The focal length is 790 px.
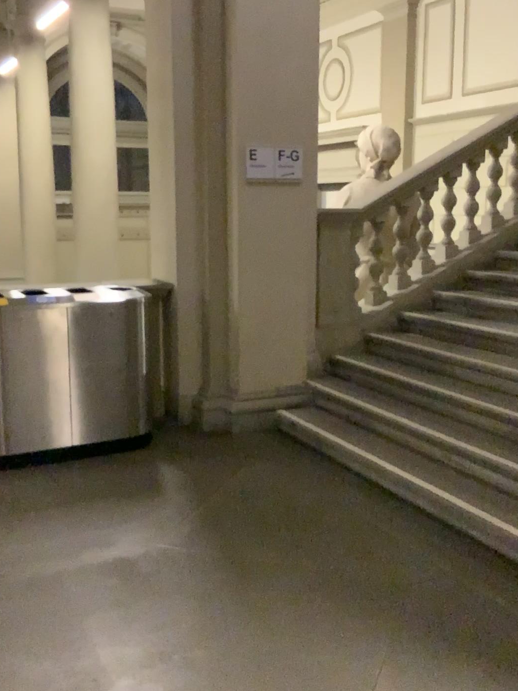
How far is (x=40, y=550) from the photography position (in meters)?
3.60

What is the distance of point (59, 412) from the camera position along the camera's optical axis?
4843 millimetres

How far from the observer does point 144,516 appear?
3.99 m

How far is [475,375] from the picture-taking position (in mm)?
4988

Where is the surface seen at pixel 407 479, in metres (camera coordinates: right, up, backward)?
(0.77, -0.69, -4.13)

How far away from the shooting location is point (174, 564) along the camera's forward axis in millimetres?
3456

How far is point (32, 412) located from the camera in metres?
4.77

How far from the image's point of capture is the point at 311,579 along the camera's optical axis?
3326 mm

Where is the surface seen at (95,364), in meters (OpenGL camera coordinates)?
(-1.00, -0.12, -4.89)

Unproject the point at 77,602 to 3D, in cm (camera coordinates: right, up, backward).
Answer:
(-71, -100, -313)

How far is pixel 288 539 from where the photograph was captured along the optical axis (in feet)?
12.2

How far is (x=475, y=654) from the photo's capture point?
9.08ft
